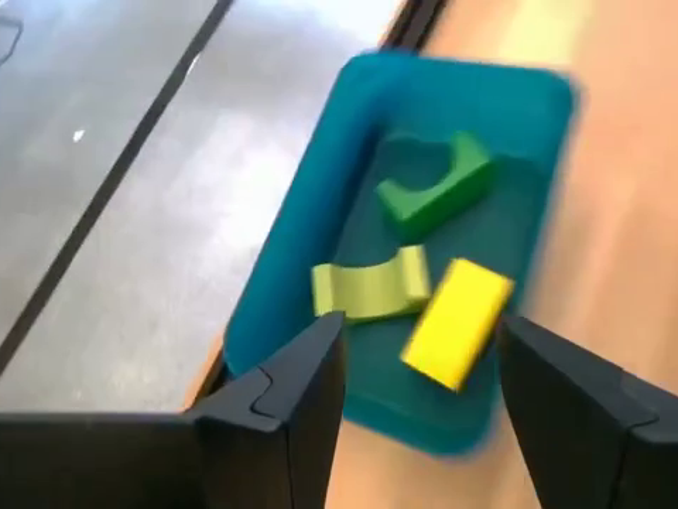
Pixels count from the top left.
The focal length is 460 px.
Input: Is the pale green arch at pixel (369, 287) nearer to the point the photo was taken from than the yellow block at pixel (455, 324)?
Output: No.
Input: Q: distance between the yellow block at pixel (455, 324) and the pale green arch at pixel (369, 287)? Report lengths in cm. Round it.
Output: ~5 cm
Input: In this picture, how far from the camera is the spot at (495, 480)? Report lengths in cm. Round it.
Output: 21 cm or so.
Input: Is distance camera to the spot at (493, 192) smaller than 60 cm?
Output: Yes.
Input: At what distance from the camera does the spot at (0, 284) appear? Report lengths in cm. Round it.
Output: 163 cm from the camera.
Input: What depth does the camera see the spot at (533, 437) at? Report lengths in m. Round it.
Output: It's about 0.09 m away.
